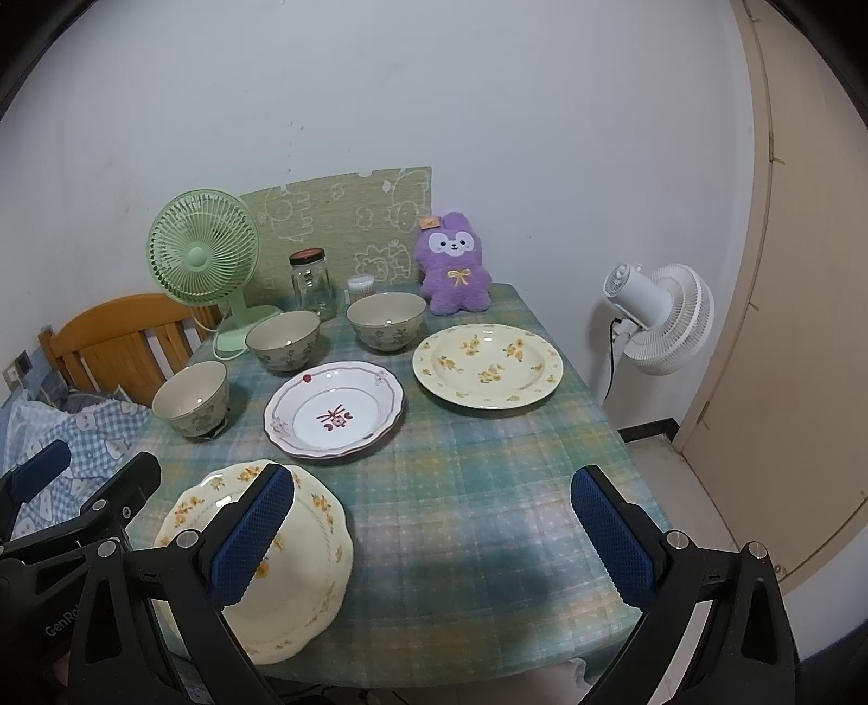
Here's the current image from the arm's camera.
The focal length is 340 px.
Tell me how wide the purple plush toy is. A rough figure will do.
118 millimetres.
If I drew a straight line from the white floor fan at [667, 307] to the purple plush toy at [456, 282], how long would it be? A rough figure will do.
492 millimetres.
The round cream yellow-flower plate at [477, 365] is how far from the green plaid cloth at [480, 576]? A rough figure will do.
307 millimetres.
